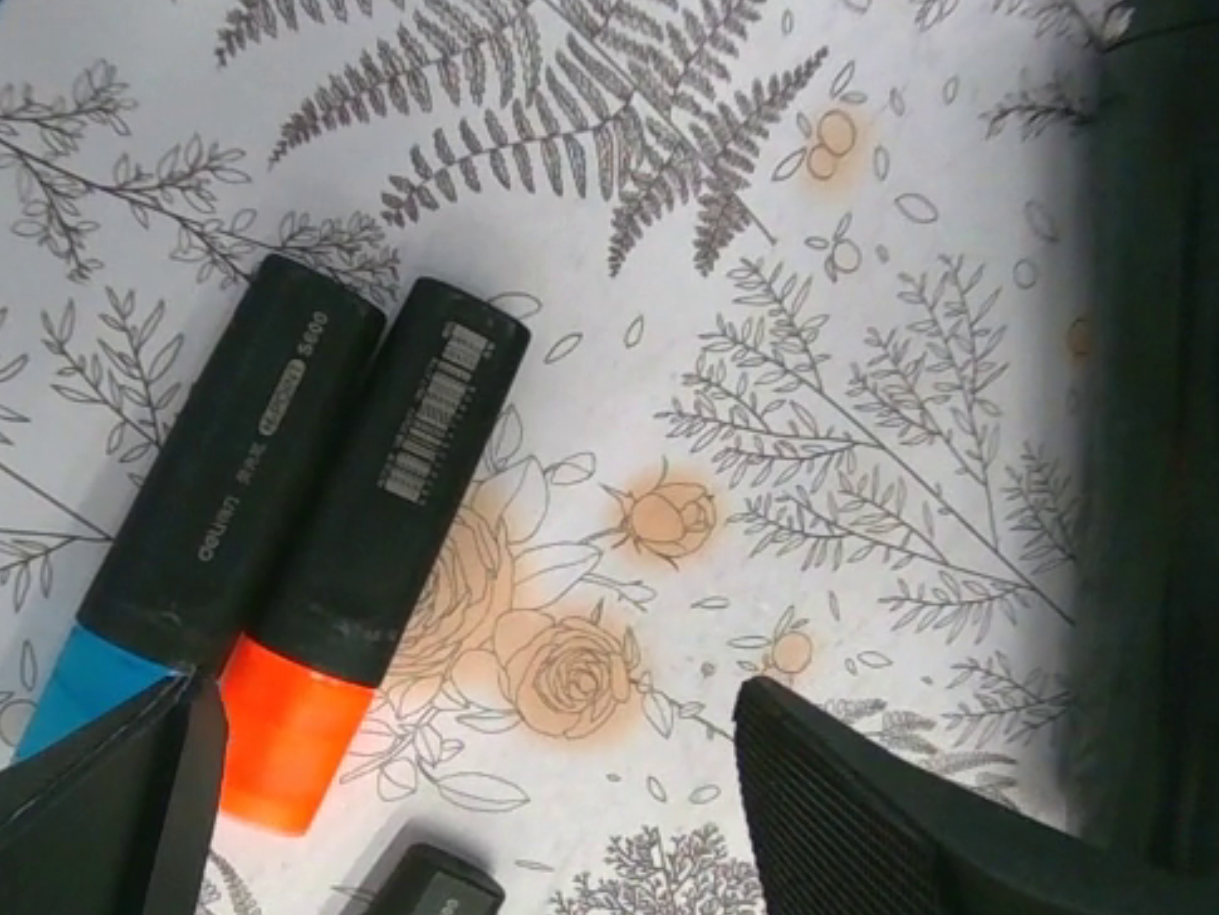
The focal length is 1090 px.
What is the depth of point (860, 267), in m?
0.22
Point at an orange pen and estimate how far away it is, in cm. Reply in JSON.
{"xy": [322, 634], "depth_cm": 19.4}
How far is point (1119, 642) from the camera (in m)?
0.24
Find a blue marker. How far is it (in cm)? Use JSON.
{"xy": [242, 458], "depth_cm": 18.6}
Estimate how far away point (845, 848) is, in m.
0.10
